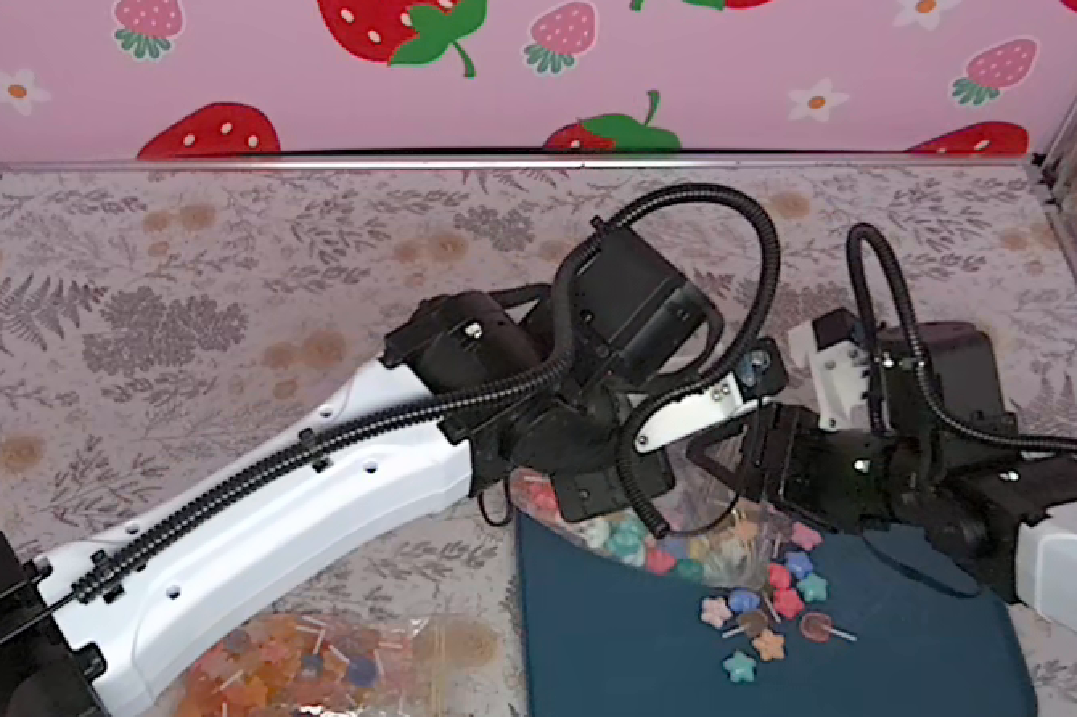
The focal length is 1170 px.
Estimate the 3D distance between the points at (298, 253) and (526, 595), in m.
0.429
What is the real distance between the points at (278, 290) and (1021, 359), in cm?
70.4
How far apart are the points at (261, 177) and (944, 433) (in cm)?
77.4
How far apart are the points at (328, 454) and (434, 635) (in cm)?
46.9
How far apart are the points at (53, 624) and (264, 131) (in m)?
0.868
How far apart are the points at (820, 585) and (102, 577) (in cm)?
64.7
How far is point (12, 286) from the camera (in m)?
1.149
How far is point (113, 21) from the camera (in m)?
1.146
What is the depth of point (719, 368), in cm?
64.6
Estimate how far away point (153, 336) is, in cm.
111.0
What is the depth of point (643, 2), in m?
1.139
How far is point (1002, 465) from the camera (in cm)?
69.1
